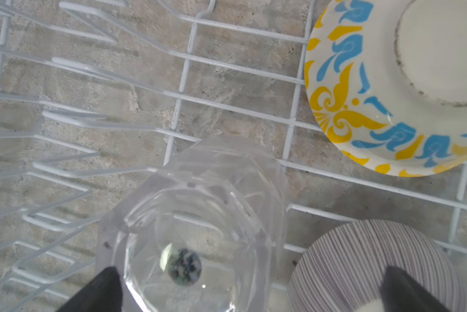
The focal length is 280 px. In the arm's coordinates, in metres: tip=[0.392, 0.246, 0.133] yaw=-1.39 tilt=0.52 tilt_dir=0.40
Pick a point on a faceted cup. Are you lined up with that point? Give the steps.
Faceted cup: pixel (190, 253)
Going straight down, the gripper lands at: (250, 274)
Offset right in the picture ≈ -0.022 m
Offset up in the picture ≈ 0.007 m
Picture right, in the arm's axes = (cos(yaw), sin(yaw)) = (cos(-1.39), sin(-1.39)) = (0.180, -0.984)
Picture up, in the arm's axes = (-sin(yaw), cos(yaw)) = (0.984, 0.180)
Move = offset right × picture right + offset up × picture up = -0.022 × (0.180, -0.984) + 0.007 × (0.984, 0.180) = (0.003, 0.023) m
Goal = tip + move = (0.392, 0.246) + (0.003, 0.023) = (0.395, 0.269) m
Length of the move = √(0.003² + 0.023²) = 0.023 m
Lined up (within 0.02 m)? 0.023 ≥ 0.02, so no
